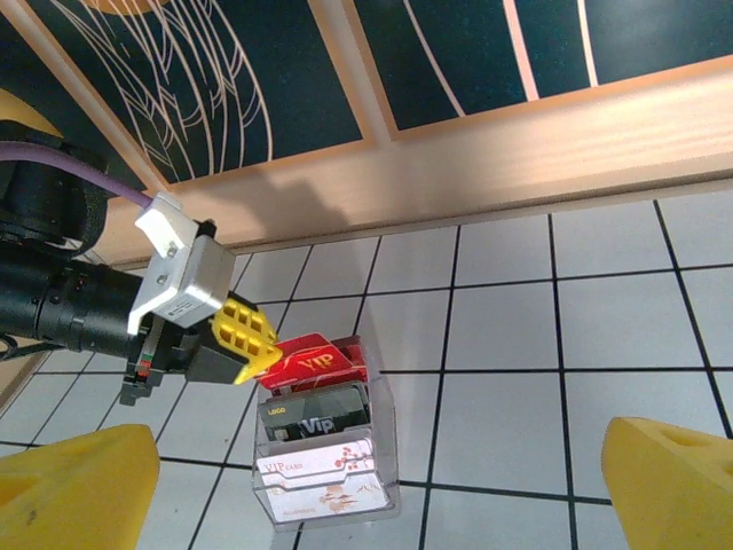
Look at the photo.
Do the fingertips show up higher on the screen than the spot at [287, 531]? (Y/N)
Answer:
Y.
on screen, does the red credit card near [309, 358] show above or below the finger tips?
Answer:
Above.
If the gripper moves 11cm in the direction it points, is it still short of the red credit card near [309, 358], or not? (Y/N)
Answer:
Y.
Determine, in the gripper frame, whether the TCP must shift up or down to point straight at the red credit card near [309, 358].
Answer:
Down.
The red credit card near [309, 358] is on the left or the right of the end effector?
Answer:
left
